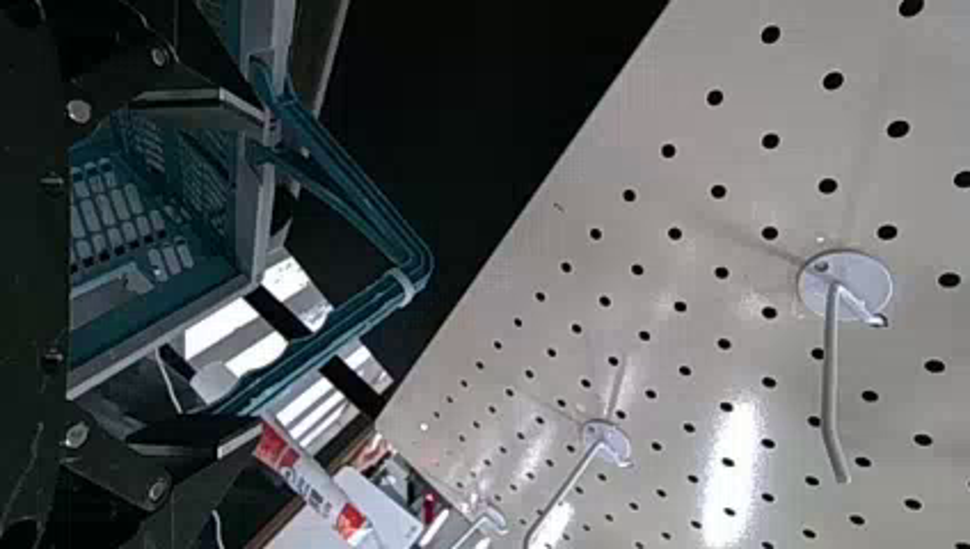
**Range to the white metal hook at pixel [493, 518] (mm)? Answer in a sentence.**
From where the picture was taken, the white metal hook at pixel [493, 518] is about 445 millimetres away.

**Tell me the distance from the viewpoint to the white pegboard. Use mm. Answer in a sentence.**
The depth of the white pegboard is 265 millimetres.

